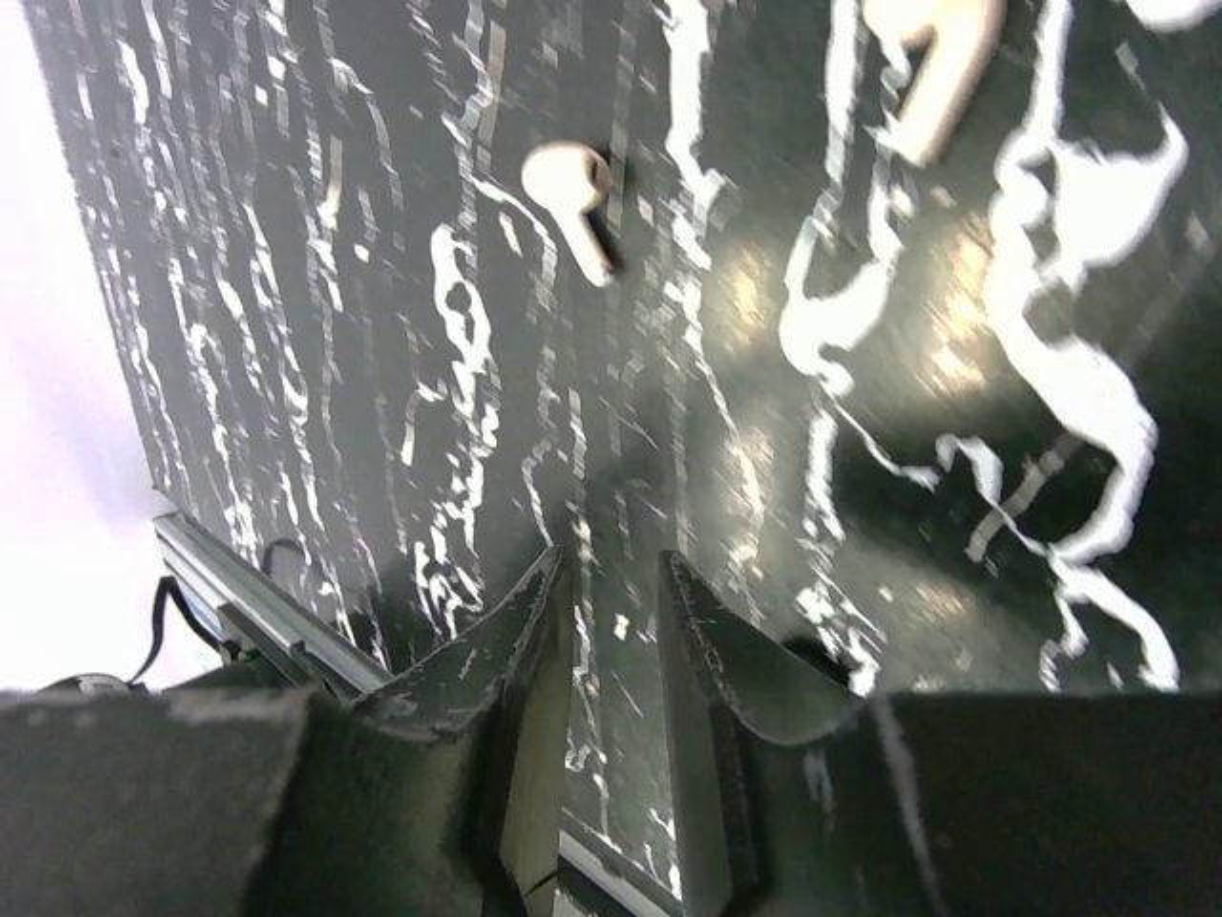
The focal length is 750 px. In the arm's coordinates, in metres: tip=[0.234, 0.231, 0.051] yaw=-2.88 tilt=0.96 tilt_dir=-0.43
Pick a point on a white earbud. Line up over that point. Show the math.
White earbud: at (566, 176)
Going straight down, the gripper lands at: (733, 514)
Error right in the image: about -0.040 m
Error up in the image: about 0.075 m
Image right, in the arm's axes = (cos(yaw), sin(yaw)) = (cos(-2.88), sin(-2.88)) = (-0.966, -0.259)
Image up, in the arm's axes = (-sin(yaw), cos(yaw)) = (0.259, -0.966)
Move = error right * image right + error up * image up = -0.040 * (-0.966, -0.259) + 0.075 * (0.259, -0.966) = (0.058, -0.062) m
New position = tip + move = (0.234, 0.231) + (0.058, -0.062) = (0.292, 0.169) m
Length of the move = sqrt(0.058^2 + (-0.062)^2) = 0.085 m
Lined up before moving (within 0.02 m)? 0.085 >= 0.02, so no
